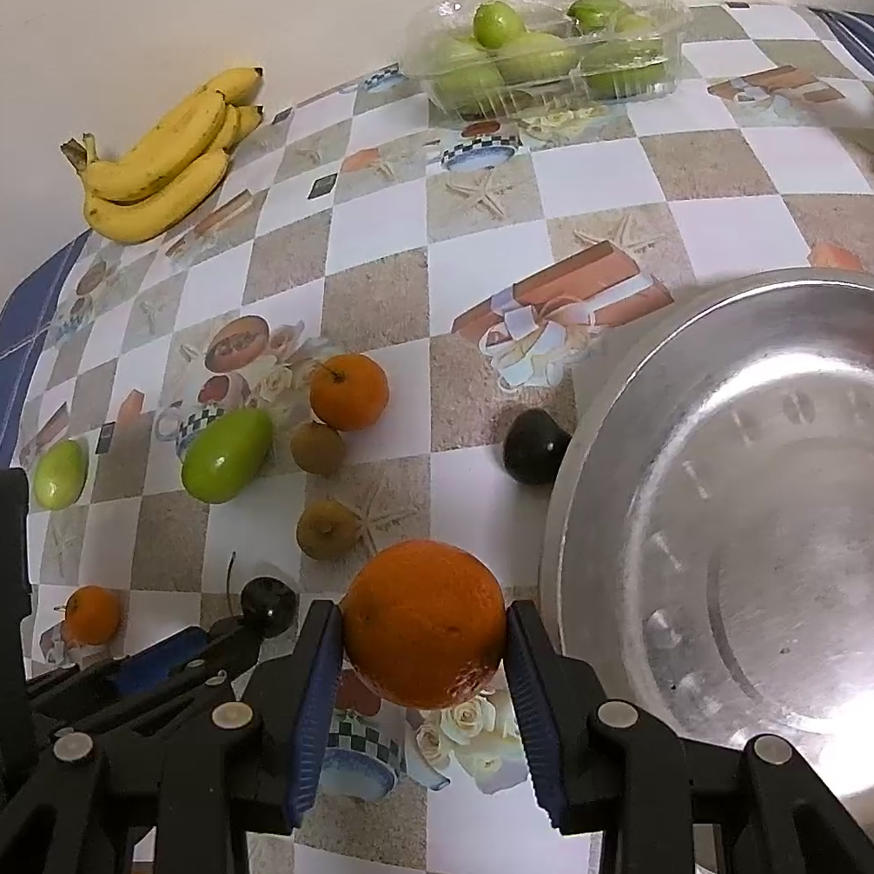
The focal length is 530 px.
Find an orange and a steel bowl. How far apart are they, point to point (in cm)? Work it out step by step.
Orange: pixel (421, 609), depth ~ 10.6 cm
Steel bowl: pixel (812, 526), depth ~ 16.3 cm
Offset across the image ~ 15.1 cm
Depth offset = 16.3 - 10.6 = 5.7 cm
Distance = sqrt(offset across the image**2 + depth offset**2) = sqrt(15.1**2 + 5.7**2) = 16.1 cm
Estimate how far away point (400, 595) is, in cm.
10.9
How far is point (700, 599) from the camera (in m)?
0.174
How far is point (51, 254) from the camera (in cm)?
56.8
